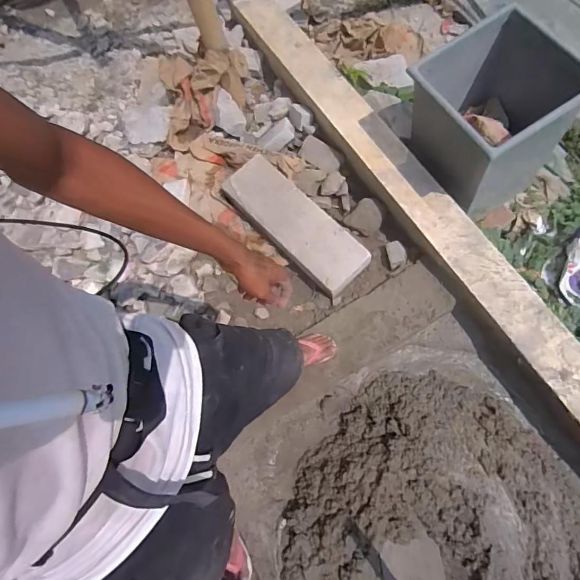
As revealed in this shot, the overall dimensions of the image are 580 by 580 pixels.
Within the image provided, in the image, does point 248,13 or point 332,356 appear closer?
point 332,356

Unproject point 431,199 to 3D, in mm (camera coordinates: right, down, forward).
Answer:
(484, -308, 1381)

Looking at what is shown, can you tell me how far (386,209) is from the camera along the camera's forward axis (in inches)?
58.31

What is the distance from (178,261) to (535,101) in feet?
4.399

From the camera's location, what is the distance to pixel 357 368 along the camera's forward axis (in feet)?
4.474

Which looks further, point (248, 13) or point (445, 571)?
point (248, 13)

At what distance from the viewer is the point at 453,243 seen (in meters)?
1.322

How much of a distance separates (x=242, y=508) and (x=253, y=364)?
34.28 inches

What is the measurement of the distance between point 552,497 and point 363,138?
1.281m

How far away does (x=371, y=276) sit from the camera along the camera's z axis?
1.486 meters

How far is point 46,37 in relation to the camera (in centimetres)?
203.4

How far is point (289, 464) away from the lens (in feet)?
4.586

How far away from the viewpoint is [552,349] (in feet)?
3.858

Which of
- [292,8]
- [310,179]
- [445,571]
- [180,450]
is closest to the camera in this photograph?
[180,450]

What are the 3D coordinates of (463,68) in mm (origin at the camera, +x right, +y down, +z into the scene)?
(548, -697, 1263)

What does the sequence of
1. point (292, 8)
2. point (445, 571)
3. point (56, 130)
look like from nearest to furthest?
1. point (56, 130)
2. point (445, 571)
3. point (292, 8)

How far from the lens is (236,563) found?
122.1 centimetres

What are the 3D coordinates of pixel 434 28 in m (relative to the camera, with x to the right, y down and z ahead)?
(0.677, -1.218, 1.870)

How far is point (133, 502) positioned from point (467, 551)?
1142 millimetres

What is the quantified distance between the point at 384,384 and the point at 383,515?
0.375 metres

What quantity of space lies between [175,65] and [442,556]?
1.999 m

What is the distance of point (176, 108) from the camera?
65.96 inches

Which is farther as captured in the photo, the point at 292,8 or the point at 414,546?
the point at 292,8
